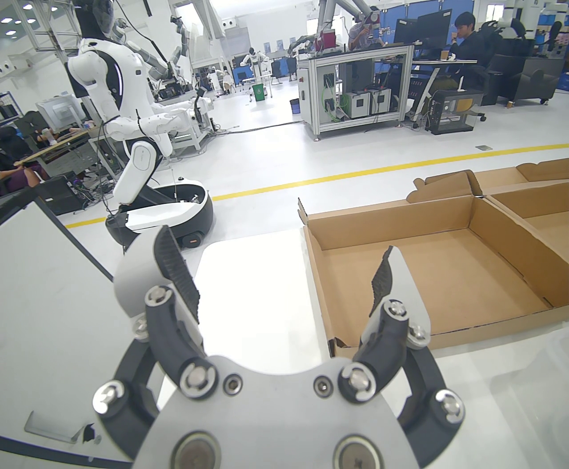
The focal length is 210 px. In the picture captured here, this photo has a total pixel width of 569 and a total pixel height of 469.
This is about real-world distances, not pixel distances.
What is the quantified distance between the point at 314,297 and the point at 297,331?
64 mm

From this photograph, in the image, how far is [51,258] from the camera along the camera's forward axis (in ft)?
1.292

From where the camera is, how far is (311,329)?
12.47 inches

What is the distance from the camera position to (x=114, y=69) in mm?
965

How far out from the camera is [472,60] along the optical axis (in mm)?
2217

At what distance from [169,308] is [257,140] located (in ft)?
11.921

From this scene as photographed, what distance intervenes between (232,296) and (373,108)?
3235 mm

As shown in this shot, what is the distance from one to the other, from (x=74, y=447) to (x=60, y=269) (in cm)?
35.2

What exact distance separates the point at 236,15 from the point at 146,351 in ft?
26.390

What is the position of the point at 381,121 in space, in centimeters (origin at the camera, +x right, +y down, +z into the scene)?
(139.1, -155.8, 276.7)

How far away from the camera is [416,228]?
396 millimetres

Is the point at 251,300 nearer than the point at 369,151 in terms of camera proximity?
Yes

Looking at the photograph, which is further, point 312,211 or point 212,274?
point 312,211

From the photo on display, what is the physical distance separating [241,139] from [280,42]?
432.7 centimetres

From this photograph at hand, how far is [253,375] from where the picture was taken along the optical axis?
2.40 inches

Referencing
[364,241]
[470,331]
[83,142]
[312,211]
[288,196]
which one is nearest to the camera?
[470,331]

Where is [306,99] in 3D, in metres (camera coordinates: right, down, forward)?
(0.381, -1.831, 2.766)

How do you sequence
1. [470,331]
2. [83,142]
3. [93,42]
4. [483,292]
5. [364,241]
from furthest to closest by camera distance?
[83,142]
[93,42]
[364,241]
[483,292]
[470,331]

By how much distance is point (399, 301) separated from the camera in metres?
0.083

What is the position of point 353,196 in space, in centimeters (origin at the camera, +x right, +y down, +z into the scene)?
(64.2, -35.2, 179.1)

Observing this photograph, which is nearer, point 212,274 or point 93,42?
point 212,274

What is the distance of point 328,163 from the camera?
230.9 cm

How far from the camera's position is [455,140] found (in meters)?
2.223
